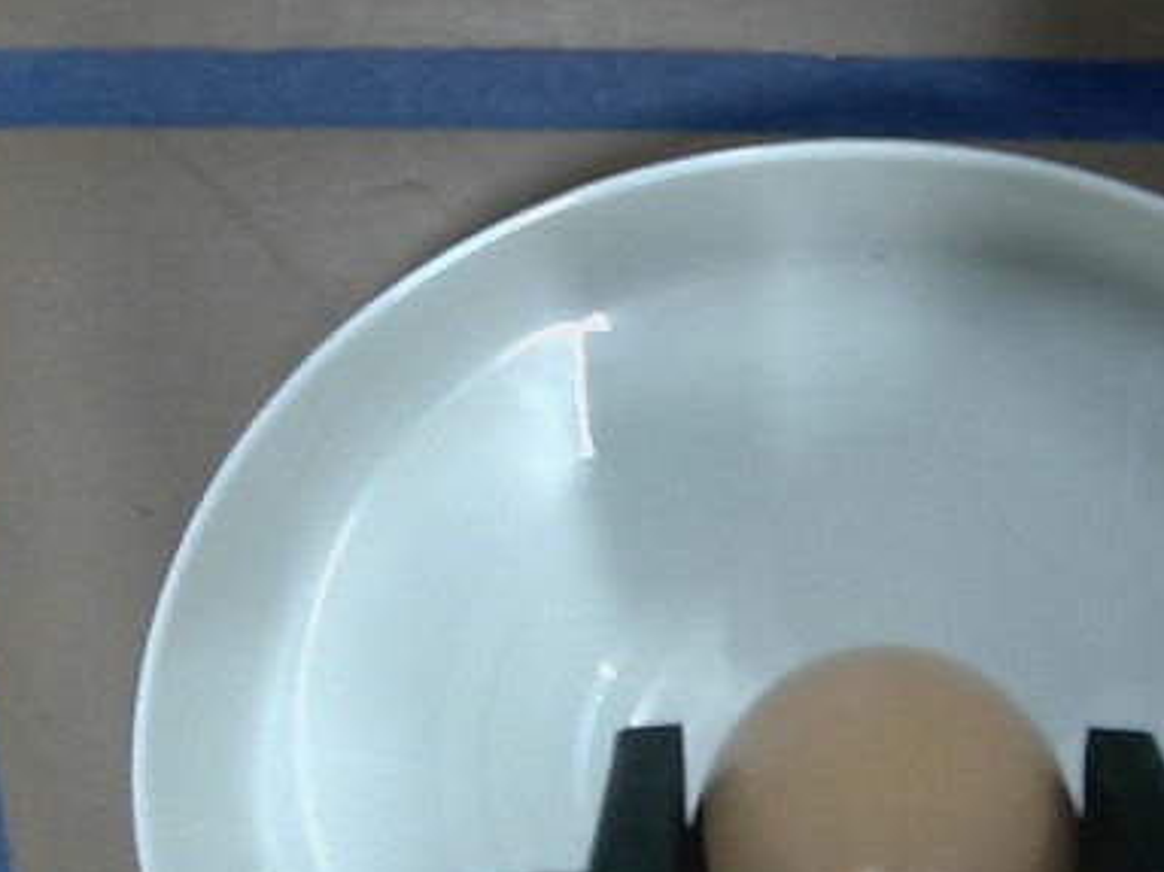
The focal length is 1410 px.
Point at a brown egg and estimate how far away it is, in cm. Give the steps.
Location: (888, 858)
Edges: (703, 865), (1074, 865)
Size in pixels = 1074 - 703 = 371 px
True size ~ 3.5 cm
Depth = focal length * true size / size in pixels = 1410 * 3.5 / 371 = 13.3 cm
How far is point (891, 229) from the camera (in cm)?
17.0
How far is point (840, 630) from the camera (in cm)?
18.7
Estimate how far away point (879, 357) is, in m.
0.176
